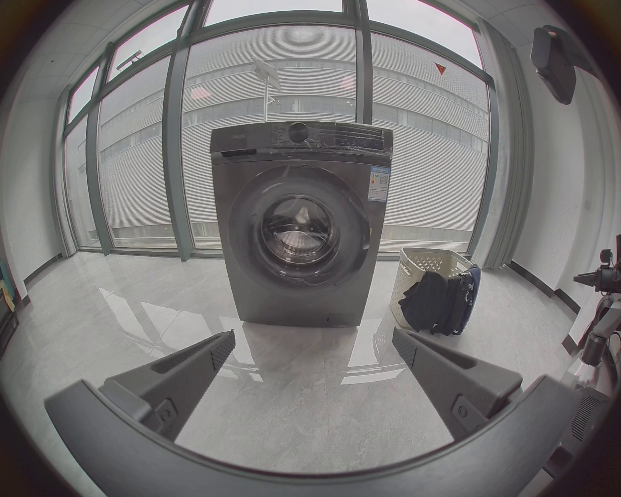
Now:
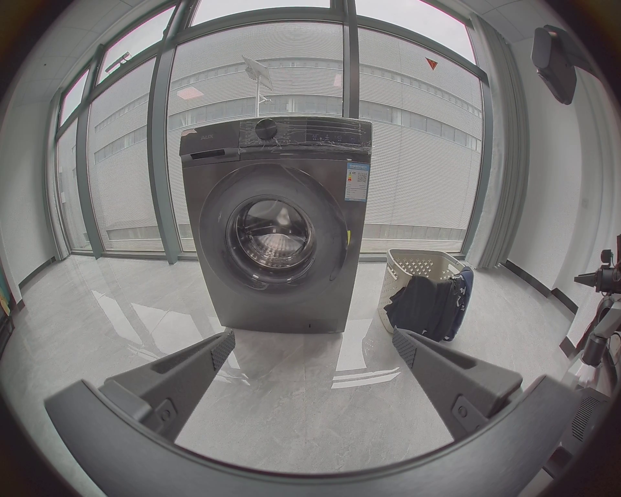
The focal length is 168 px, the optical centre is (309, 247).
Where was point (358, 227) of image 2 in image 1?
[377, 226]
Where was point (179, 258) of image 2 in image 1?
[192, 255]
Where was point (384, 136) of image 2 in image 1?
[394, 139]
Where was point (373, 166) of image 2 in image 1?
hidden
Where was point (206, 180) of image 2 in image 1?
[236, 177]
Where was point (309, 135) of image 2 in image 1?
[338, 139]
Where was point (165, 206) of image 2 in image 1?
[179, 204]
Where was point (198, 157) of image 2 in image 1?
[229, 155]
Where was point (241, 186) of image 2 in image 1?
[272, 185]
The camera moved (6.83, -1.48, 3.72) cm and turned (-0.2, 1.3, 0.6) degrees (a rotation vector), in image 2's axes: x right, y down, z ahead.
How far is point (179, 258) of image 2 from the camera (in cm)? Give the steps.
Same point in image 1: (192, 255)
Lens distortion: too large to triangulate
Depth by eye: about 129.7 cm
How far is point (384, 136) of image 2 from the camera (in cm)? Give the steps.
Same point in image 1: (394, 139)
Lens distortion: too large to triangulate
Depth by eye: about 105.1 cm
